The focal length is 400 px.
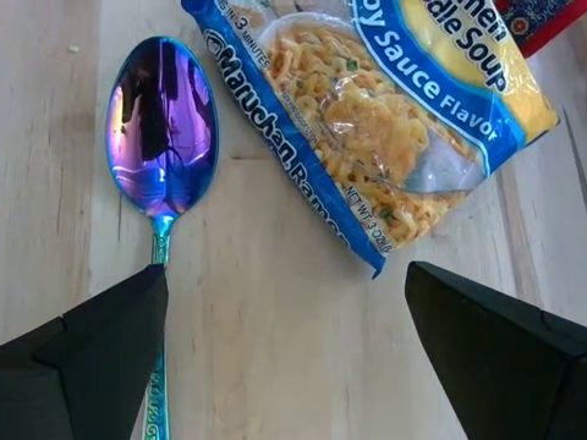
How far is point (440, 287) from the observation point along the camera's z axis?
0.094 meters

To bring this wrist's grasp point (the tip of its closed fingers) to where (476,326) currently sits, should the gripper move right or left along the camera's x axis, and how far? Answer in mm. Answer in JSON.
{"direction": "right", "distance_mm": 35}

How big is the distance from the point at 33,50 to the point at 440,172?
17.4cm

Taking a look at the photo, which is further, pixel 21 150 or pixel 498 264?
pixel 498 264

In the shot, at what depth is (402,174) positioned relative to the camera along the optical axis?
0.148 metres

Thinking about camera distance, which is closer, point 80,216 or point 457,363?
point 457,363

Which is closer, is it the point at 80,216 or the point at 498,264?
the point at 80,216

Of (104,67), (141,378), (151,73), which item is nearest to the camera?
(141,378)

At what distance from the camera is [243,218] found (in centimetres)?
16.4

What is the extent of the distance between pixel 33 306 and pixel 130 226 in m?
0.046

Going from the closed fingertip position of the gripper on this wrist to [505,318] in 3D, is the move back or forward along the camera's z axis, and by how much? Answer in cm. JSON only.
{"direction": "back", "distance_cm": 3.4}

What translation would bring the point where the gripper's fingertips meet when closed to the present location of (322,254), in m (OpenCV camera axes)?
(0.010, -0.004, 0.057)

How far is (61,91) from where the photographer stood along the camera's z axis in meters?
0.159

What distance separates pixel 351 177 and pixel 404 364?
7.9 centimetres

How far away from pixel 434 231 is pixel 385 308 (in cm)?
4.1

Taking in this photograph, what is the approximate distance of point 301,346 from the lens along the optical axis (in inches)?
6.21

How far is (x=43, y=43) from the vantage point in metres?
0.162

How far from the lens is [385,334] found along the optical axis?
166 mm

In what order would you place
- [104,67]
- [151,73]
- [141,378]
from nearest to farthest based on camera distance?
[141,378] → [151,73] → [104,67]

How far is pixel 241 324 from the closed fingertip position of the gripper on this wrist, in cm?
5.5

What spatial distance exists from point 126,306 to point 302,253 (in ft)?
0.315

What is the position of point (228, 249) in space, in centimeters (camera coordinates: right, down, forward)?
(-2.7, 1.2, 16.0)

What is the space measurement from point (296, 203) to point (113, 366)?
0.109 meters

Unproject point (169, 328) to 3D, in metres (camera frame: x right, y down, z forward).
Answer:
(-0.047, 0.041, 0.149)

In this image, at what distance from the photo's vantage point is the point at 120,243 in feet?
0.498

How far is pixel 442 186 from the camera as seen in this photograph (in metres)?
0.150

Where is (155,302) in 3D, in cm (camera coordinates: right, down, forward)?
(-3.3, 2.0, 9.3)
